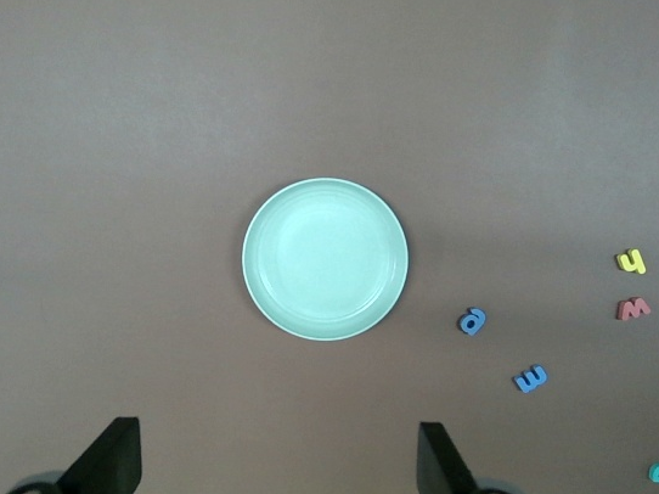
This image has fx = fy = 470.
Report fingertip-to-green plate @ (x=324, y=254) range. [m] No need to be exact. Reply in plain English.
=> It measures 0.43 metres.
